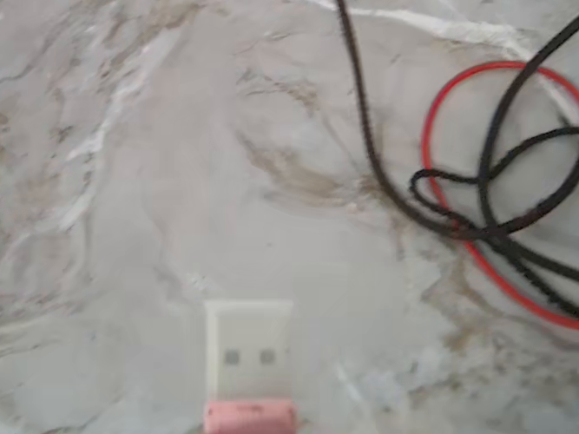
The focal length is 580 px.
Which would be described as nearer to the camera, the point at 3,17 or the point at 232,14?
the point at 232,14

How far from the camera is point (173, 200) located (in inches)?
12.44

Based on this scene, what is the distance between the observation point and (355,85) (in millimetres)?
309

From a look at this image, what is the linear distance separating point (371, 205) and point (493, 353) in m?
0.078

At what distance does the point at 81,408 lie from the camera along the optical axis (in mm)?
281

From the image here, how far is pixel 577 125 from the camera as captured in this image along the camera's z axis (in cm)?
25.7

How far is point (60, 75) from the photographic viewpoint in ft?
1.300

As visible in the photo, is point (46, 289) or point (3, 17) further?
point (3, 17)

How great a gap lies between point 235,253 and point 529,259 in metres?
0.130

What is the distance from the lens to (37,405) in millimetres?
289

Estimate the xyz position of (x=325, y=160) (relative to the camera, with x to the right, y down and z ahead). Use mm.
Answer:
(17, -28, 296)

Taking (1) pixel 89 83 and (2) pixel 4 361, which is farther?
(1) pixel 89 83

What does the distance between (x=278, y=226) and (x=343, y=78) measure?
0.086 metres

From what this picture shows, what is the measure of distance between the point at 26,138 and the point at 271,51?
175 mm

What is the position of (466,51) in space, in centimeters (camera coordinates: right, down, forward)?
(8.9, -8.0, 29.6)

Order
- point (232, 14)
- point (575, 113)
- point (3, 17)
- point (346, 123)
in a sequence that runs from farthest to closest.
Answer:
point (3, 17) > point (232, 14) > point (346, 123) > point (575, 113)

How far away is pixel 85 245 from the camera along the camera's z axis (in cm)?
32.2

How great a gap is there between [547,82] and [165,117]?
0.677ft

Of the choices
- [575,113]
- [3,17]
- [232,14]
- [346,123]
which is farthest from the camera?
[3,17]

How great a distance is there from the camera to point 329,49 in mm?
326

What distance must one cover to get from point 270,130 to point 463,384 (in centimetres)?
15.0

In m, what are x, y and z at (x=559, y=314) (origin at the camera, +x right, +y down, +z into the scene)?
(0.098, 0.032, 0.229)

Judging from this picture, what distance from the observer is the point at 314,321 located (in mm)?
263
